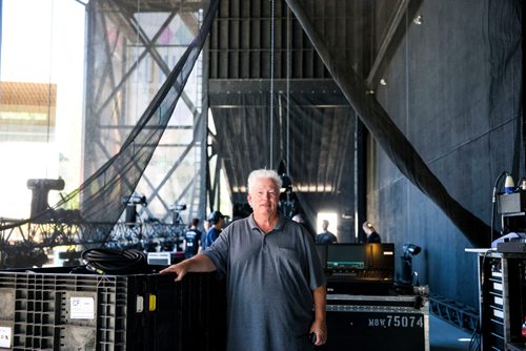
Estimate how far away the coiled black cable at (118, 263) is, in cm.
180.5
